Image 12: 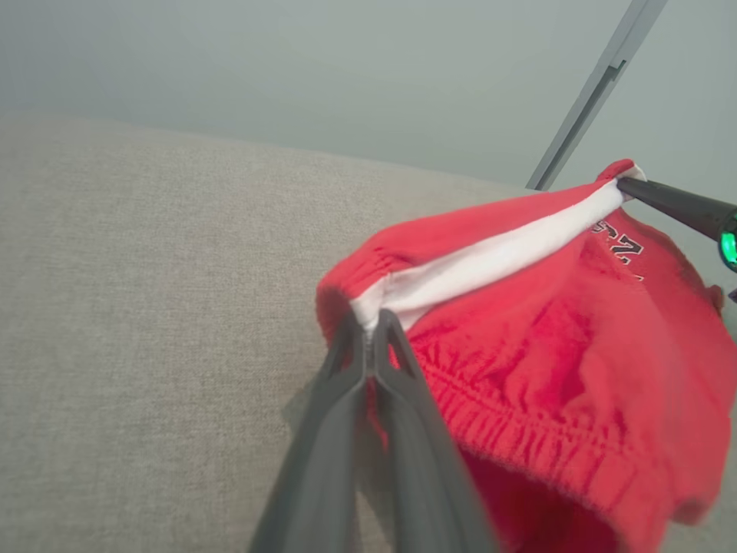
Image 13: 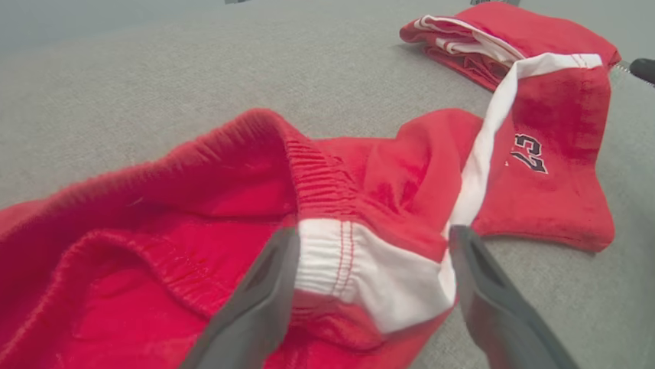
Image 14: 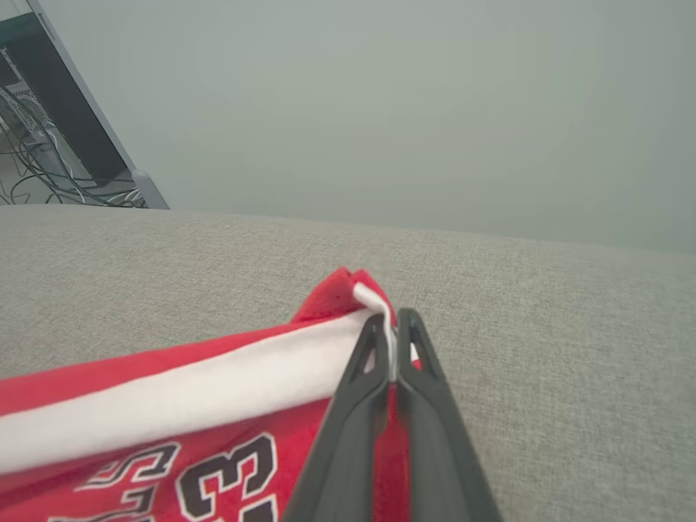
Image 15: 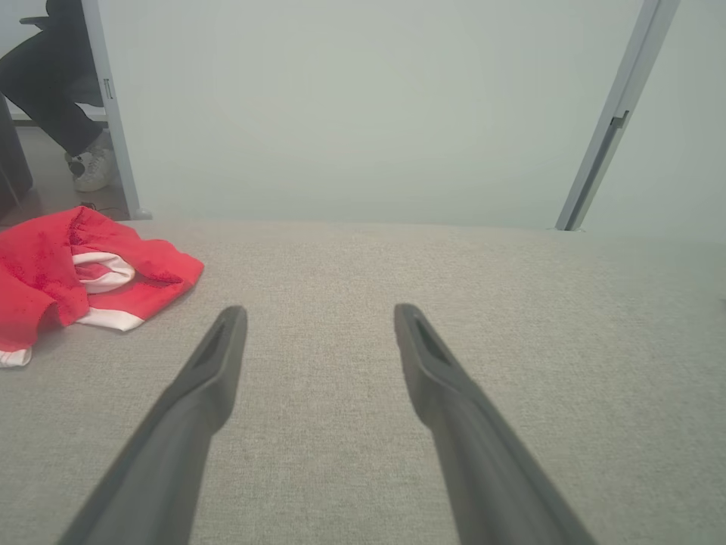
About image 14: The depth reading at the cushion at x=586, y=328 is 6.0 inches.
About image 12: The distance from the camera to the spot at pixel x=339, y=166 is 12.4 inches.
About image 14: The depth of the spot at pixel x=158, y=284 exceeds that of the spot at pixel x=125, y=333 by 1.4 inches.
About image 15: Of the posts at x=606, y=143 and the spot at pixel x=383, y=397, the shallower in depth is the spot at pixel x=383, y=397.
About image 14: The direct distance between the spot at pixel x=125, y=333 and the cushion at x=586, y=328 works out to 9.1 inches.
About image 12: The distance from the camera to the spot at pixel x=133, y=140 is 10.2 inches.
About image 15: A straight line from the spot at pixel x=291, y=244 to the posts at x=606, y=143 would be 29.8 inches long.
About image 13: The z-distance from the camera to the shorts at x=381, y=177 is 6.3 inches.
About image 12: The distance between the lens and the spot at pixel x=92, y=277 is 6.1 inches.
